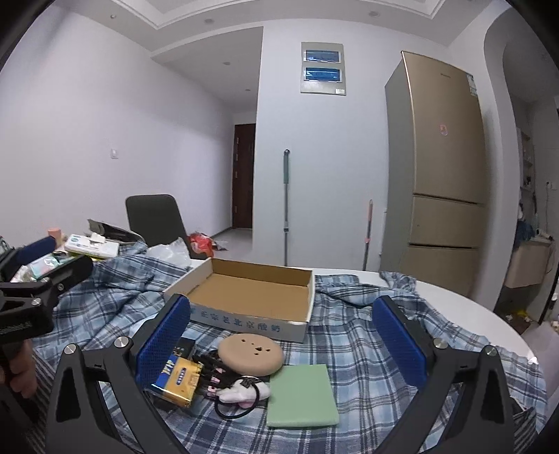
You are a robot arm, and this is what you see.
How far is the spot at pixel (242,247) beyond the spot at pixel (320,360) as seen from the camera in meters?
3.00 metres.

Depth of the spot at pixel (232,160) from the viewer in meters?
4.18 metres.

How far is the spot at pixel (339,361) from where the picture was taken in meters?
0.24 metres.

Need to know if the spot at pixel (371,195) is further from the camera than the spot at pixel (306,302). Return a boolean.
True

